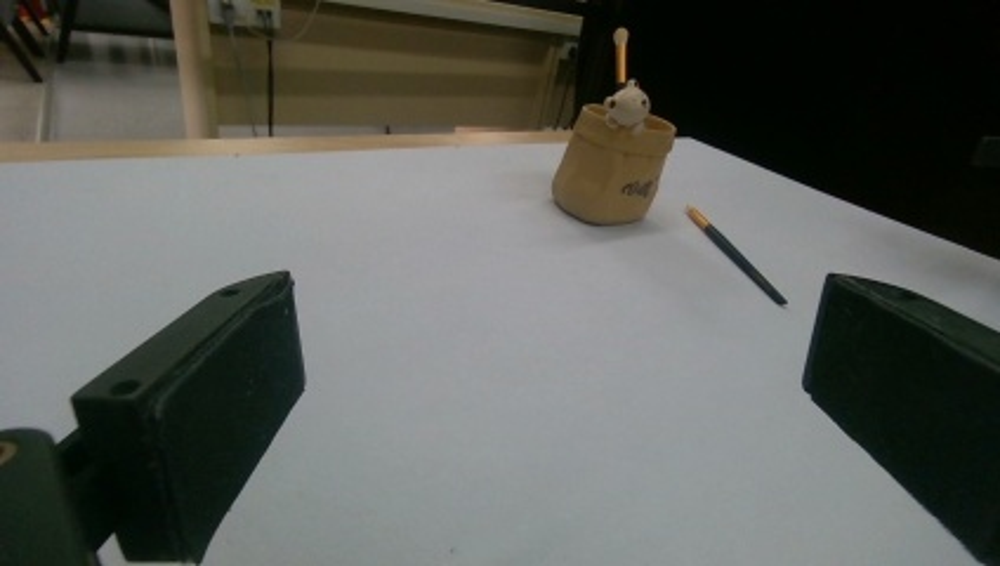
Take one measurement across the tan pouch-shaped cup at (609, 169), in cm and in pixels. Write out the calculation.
Actual span ≈ 7.2 cm
Opposite edges: (593, 222), (623, 127)
Apparent span = √((623 − 593)² + (222 − 127)²) = 100 px
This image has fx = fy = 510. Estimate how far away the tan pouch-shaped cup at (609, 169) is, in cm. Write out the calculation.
Distance from the camera = focal length × actual span / apparent span = 510 × 7.2 / 100 = 36.7 cm
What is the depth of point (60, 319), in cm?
21.1
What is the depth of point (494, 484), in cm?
18.5
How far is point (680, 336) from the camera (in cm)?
28.8
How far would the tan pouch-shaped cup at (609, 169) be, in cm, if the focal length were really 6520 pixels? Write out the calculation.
Distance from the camera = focal length × actual span / apparent span = 6520 × 7.2 / 100 = 469.4 cm
